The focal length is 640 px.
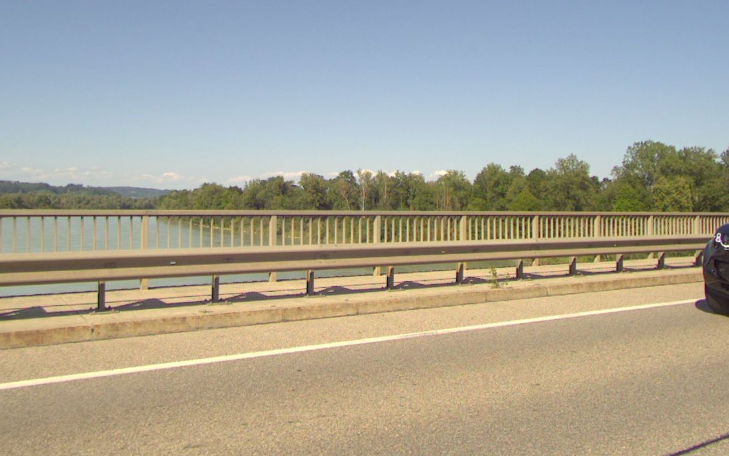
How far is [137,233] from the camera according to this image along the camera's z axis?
7.85 metres

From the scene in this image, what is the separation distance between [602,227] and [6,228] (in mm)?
11471

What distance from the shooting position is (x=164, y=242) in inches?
321

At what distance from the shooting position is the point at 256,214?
8900 millimetres

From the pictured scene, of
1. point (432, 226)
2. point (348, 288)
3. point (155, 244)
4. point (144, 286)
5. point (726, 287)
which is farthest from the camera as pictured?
point (432, 226)

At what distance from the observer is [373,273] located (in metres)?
9.90

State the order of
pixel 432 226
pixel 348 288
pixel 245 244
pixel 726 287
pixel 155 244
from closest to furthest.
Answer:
pixel 155 244 → pixel 245 244 → pixel 348 288 → pixel 726 287 → pixel 432 226

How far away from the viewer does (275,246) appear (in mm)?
7417

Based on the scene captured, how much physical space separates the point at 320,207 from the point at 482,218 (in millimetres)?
3515

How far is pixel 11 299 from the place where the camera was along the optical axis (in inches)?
264

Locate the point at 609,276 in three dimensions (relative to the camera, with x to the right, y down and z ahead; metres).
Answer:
(4.00, 0.75, 11.15)

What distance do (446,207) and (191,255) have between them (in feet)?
17.8

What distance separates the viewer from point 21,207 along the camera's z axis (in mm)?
6999

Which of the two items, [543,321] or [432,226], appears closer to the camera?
[543,321]

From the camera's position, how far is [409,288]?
8.71 m

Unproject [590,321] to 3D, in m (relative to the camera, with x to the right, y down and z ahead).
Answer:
(2.55, 1.01, 7.71)

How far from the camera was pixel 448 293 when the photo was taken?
887 centimetres

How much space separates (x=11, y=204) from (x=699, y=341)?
757cm

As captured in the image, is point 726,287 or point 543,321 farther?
point 726,287

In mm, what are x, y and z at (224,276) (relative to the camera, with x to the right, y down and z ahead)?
(-1975, 660, 8827)

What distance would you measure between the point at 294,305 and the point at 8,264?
3082 millimetres

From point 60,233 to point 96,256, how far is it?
4.99ft
